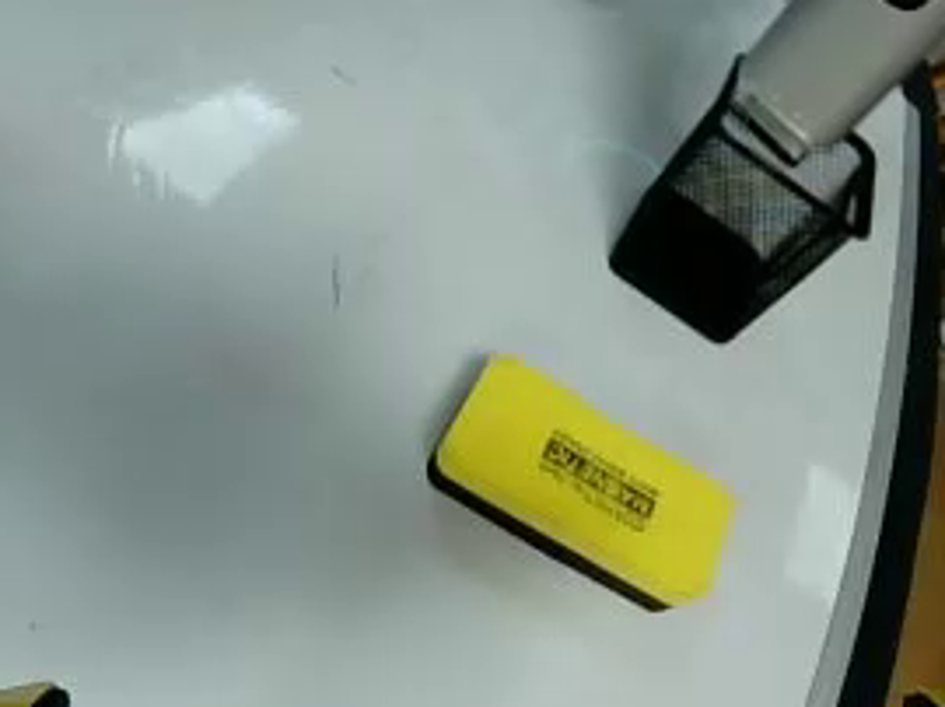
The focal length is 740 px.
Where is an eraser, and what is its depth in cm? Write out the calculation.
Location: (582, 481)
Opposite edges: (453, 406), (720, 566)
Apparent span = sqrt((720 - 453)**2 + (566 - 406)**2) = 311 px
Actual span ~ 11.9 cm
Distance from the camera = focal length * actual span / apparent span = 740 * 11.9 / 311 = 28.3 cm
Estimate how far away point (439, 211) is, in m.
0.320
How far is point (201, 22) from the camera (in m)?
0.329
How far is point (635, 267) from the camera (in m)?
0.336
